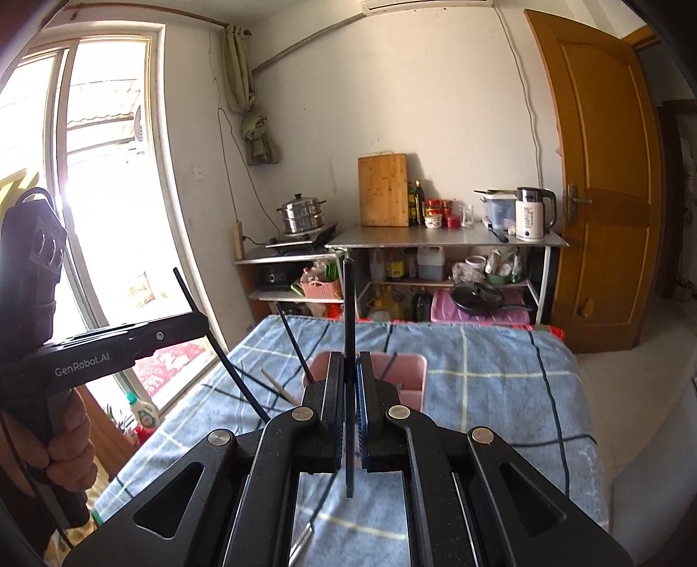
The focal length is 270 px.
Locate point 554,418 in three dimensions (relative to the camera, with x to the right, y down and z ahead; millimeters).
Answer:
(327, 197, 292)

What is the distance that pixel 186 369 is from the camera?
1.501 metres

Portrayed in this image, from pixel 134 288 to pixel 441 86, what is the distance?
437.5cm

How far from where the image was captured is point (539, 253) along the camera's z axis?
1184mm

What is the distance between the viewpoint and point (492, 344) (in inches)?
19.42

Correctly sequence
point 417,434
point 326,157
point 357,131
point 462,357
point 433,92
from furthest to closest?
1. point 326,157
2. point 357,131
3. point 433,92
4. point 462,357
5. point 417,434

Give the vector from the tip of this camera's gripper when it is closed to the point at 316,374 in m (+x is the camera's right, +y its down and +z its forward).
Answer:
(-0.041, 0.071, 0.212)

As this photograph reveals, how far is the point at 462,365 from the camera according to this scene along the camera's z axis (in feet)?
1.536

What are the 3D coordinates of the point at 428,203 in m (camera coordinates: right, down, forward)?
(0.471, -0.517, 1.453)

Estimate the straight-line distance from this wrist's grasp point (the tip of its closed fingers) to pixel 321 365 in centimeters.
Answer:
23.3

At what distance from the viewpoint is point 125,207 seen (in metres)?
2.103

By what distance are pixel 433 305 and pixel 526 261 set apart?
2.093 feet

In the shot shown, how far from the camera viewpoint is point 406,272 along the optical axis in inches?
63.84

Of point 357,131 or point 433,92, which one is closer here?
point 433,92

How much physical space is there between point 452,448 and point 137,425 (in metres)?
1.459

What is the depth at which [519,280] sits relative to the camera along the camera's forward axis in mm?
1331

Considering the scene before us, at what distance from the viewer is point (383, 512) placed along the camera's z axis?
0.815 feet

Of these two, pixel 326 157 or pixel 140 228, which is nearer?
pixel 326 157

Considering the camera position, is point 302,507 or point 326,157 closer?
point 302,507

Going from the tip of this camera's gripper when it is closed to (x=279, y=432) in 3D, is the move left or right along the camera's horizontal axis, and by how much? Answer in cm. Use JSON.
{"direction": "left", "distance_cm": 2.1}

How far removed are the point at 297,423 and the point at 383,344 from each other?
1.686 feet

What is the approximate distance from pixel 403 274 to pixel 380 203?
0.452 meters

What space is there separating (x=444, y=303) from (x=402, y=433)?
1.450 m

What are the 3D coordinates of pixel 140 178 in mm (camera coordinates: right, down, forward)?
(-2175, -1208, 2004)

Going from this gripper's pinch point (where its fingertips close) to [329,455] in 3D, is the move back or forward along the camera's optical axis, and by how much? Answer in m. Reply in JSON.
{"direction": "back", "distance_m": 0.065}

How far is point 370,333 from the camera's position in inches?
24.24

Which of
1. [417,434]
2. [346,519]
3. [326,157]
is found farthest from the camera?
[326,157]
